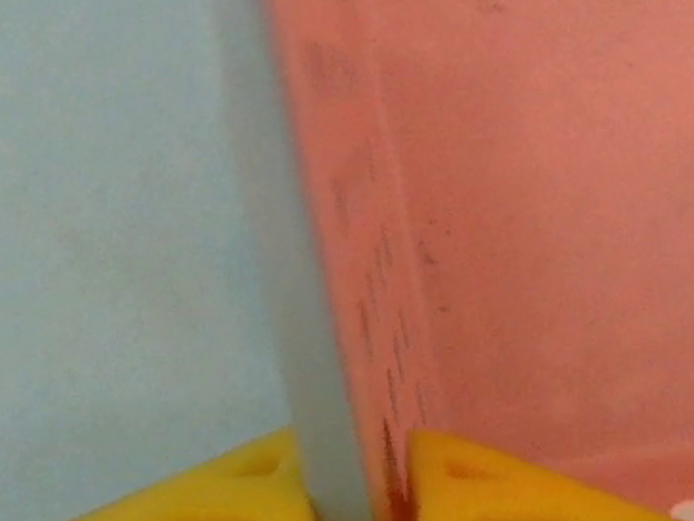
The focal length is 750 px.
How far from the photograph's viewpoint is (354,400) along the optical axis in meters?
0.071

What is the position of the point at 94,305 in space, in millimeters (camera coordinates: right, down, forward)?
(-52, 9, 157)

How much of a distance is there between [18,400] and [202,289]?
4.8cm

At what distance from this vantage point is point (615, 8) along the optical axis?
131 mm

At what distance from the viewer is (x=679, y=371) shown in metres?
0.136

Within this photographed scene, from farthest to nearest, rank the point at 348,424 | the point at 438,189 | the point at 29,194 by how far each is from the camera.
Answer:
the point at 29,194 > the point at 438,189 > the point at 348,424

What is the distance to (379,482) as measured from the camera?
75 mm

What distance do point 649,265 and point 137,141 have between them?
100 millimetres

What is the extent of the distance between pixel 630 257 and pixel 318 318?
84mm

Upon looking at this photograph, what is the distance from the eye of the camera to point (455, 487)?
0.251ft

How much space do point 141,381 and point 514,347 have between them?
3.04 inches

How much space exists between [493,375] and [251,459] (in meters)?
0.065

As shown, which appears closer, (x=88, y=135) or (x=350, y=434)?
(x=350, y=434)

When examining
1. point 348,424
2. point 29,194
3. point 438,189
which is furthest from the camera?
point 29,194

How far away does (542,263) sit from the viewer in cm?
13.4

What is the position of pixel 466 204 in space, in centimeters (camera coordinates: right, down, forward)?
(2.1, -1.0, 13.1)

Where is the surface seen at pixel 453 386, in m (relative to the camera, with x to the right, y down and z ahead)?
(0.019, 0.023, 0.139)

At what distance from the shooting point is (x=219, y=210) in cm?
15.0

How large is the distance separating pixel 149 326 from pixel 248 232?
29mm

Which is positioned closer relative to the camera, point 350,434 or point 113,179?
point 350,434

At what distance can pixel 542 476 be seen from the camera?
0.078m

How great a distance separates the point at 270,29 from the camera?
68 millimetres

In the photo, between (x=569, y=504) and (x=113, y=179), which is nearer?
(x=569, y=504)
